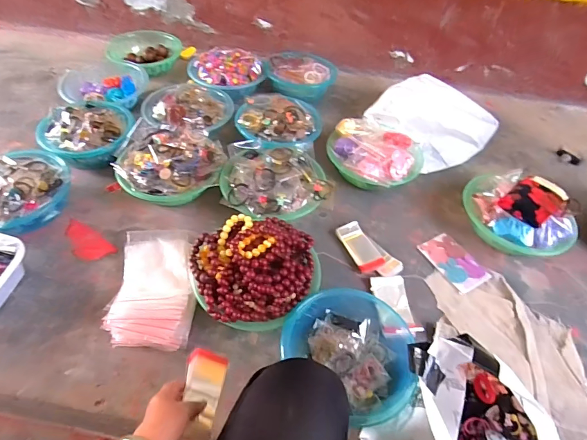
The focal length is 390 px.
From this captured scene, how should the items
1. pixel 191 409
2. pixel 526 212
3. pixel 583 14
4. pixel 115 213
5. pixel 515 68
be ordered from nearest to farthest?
1. pixel 191 409
2. pixel 526 212
3. pixel 115 213
4. pixel 583 14
5. pixel 515 68

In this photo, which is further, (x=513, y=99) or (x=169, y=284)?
(x=513, y=99)

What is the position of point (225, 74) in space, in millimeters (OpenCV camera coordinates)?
(-204, -433, 1150)

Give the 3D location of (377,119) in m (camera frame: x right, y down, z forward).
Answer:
(0.235, -0.283, 1.103)

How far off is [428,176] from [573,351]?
1.690ft

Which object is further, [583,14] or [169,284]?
[583,14]

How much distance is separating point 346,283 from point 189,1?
107.9cm

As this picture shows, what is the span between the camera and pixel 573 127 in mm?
1314

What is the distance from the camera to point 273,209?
84.1cm

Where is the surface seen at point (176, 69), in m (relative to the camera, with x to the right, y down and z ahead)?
(-0.390, -0.499, 1.277)

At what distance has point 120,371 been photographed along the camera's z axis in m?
0.653

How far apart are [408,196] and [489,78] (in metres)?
0.674

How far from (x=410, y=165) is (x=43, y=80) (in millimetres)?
1161

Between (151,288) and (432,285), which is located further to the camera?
(432,285)

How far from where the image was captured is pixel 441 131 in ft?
3.740

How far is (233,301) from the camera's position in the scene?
66.7 cm

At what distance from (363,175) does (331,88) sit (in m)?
0.499

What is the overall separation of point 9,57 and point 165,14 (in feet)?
1.829

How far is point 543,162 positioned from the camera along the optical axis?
117.6cm

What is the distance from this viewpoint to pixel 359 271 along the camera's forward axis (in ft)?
2.752

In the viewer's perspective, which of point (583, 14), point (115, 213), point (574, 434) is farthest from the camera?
point (583, 14)

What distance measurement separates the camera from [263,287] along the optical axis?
0.662 meters

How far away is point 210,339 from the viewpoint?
709mm
